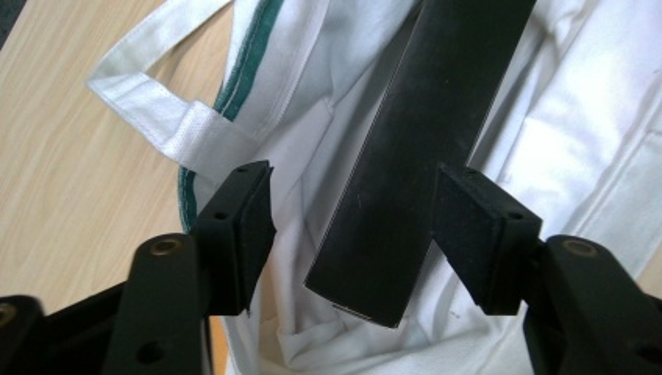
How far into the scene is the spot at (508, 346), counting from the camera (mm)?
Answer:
Roughly 171 mm from the viewpoint.
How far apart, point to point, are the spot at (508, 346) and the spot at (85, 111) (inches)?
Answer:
They're about 12.9 in apart.
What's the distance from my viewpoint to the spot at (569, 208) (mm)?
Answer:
Approximately 183 mm.
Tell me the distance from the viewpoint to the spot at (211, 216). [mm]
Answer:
I'd estimate 77 mm.
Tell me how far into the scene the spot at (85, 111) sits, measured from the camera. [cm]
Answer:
Looks like 26.2 cm.
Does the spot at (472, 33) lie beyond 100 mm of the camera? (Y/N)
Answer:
Y
